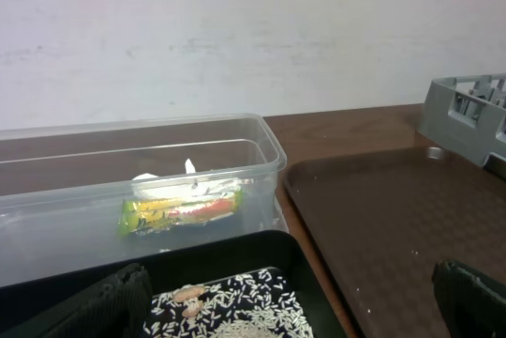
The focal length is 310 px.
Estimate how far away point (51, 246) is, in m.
0.24
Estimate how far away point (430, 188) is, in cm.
42.7
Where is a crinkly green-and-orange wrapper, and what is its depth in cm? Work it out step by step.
Position in the image: (151, 216)
Opposite edges: (121, 217), (237, 207)
Apparent size = √((237 − 121)² + (217 − 207)²) = 116 px
Physical size ≈ 9.7 cm
Distance from the camera = focal length × physical size ÷ apparent size = 310 × 9.7 ÷ 116 = 25.9 cm
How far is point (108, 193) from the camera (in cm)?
23.5
